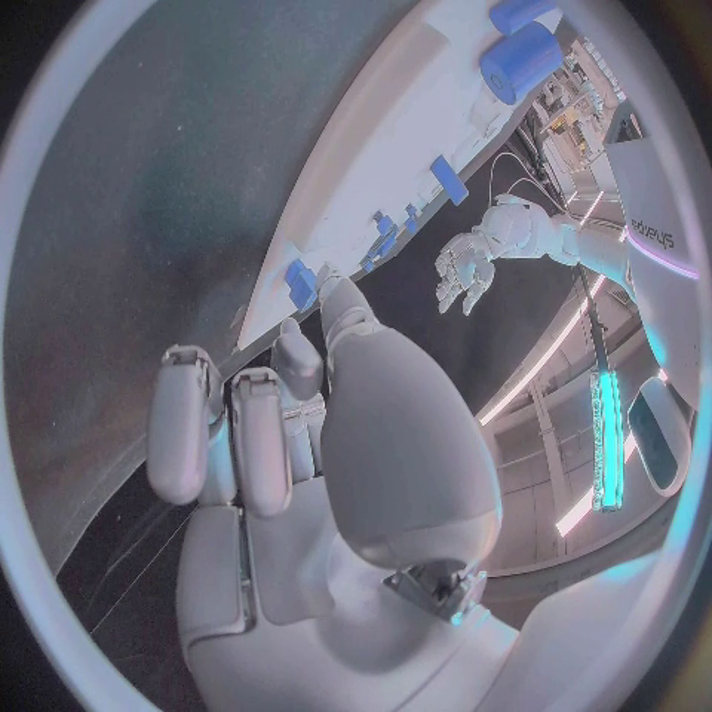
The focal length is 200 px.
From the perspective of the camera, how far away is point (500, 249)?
30.9cm

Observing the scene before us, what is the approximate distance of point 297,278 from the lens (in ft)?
0.426

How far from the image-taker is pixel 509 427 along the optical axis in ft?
7.514

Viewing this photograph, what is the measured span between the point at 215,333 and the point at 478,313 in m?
1.339

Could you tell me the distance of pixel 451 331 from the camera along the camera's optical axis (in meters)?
1.141

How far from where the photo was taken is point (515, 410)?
227.0 cm

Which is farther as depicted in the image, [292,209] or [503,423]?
[503,423]

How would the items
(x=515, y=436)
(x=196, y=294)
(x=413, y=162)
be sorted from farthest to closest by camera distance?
(x=515, y=436) → (x=413, y=162) → (x=196, y=294)

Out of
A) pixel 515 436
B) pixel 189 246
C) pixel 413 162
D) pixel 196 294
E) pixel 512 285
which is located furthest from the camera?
pixel 515 436

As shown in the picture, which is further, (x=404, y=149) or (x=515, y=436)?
(x=515, y=436)

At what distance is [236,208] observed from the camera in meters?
0.062

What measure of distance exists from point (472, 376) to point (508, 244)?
1074 millimetres

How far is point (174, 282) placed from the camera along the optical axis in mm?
60

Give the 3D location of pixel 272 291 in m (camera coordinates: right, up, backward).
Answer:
(-0.059, 0.039, -0.144)

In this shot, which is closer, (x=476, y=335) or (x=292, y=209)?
(x=292, y=209)

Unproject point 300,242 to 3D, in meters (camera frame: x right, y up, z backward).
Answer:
(-0.025, 0.047, -0.095)

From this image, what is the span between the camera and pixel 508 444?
2275 millimetres

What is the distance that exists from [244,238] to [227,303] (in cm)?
4.3

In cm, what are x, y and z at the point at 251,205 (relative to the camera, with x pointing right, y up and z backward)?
(-4.0, 4.9, -6.7)

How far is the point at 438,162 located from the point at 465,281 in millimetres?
265

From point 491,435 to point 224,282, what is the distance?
345.4 centimetres

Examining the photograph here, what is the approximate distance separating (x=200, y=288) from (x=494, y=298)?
4.648 ft

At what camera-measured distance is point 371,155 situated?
7.1 cm
